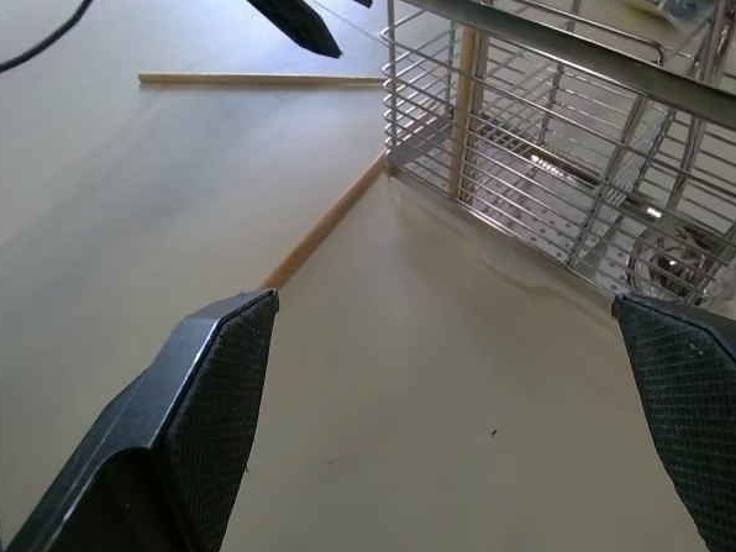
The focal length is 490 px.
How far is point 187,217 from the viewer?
1.080 ft

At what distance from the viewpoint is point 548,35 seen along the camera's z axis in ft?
0.589

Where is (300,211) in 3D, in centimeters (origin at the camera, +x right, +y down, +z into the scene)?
(-4.5, -4.3, 32.9)

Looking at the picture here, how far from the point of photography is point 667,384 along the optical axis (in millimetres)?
81

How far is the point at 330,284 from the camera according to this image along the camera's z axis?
0.290 m

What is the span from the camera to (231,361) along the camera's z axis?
0.076m

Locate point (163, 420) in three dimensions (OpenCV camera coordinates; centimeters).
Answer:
(-2.4, 1.7, 5.8)

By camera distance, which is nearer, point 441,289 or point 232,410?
point 232,410

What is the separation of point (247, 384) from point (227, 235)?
0.249 metres

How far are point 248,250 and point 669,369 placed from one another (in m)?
0.263

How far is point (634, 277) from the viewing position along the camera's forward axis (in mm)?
263

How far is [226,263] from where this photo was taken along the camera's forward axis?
0.302m

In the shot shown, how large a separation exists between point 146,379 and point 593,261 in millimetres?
266

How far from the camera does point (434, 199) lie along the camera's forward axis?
330 mm

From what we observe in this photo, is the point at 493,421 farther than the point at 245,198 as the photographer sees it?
No

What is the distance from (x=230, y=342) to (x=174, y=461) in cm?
2.2

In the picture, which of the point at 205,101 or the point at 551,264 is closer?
the point at 551,264
